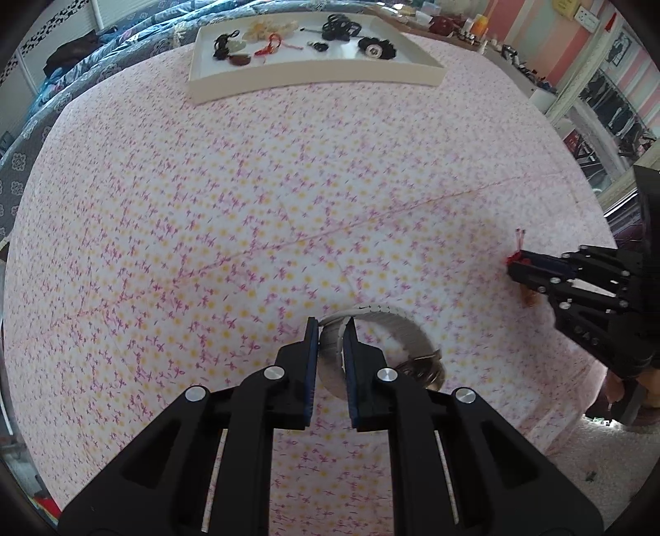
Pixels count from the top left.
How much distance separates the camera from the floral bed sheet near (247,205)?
0.178 meters

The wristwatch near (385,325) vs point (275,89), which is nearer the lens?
The wristwatch near (385,325)

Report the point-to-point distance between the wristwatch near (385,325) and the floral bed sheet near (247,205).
0.127 meters

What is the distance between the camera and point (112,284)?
0.143 meters

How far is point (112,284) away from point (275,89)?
0.249 meters

